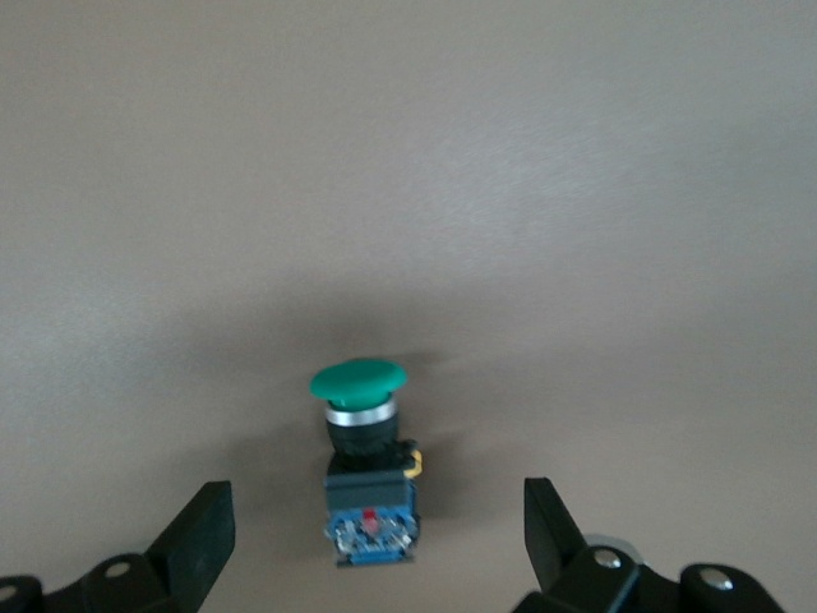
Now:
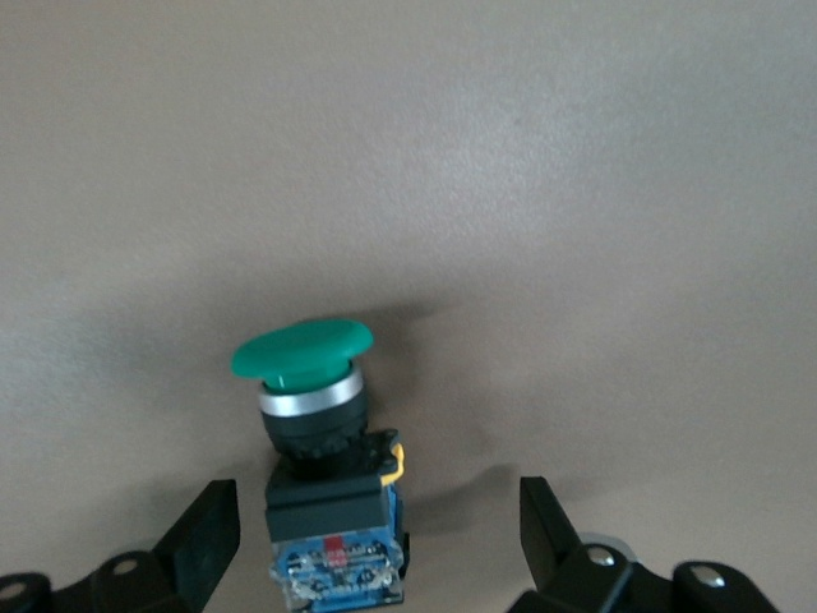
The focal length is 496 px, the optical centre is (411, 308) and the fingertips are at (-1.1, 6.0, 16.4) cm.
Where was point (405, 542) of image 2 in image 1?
[418, 518]
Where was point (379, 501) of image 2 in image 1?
[402, 488]
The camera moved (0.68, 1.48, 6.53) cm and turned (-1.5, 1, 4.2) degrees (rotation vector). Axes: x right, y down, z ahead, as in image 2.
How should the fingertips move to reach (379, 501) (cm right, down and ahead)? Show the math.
In image 1: (402, 488)
Lens distortion: small
Corrected for the turn = (402, 488) rotated by (1.5, -1, -4.2) degrees = (406, 474)
Parallax in x = 406 - 379 = 27 px
Pixels from centre = 406 - 411 = -5 px
Depth = (focal length * move right - pixels from centre * move ahead) / parallax = (496 * 0.68 - (-5) * 6.53) / 27 = (337.28 - (-32.65)) / 27 = 369.93 / 27 = 13.7 cm
Right of the camera = (x - centre x) * depth / focal length = (379 - 411) * 13.7 / 496 = -0.9 cm
Down from the camera = (y - centre y) * depth / focal length = (501 - 308) * 13.7 / 496 = 5.3 cm
From the fingertips = (right, down, depth) - fingertips = (-0.9, 5.3, 13.7) - (-1.1, 6.0, 16.4) = (0.2, -0.7, -2.7) cm
If I closed now, would that point be between the fingertips? maybe
